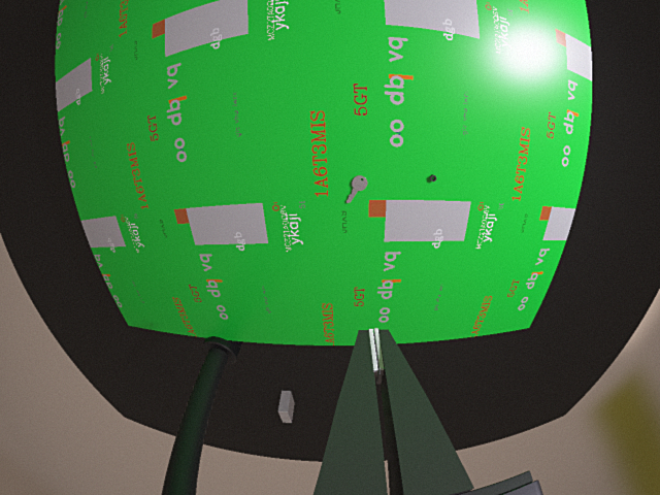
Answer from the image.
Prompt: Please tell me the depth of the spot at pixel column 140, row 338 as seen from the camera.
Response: The spot at pixel column 140, row 338 lies at roughly 77.8 in from the camera.

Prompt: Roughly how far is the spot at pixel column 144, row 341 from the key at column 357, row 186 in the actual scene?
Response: distance from the spot at pixel column 144, row 341 to the key at column 357, row 186 is roughly 102.7 in

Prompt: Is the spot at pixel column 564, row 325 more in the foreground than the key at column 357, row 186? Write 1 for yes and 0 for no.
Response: 0

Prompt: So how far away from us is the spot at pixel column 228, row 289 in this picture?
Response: The depth of the spot at pixel column 228, row 289 is 19.2 in.

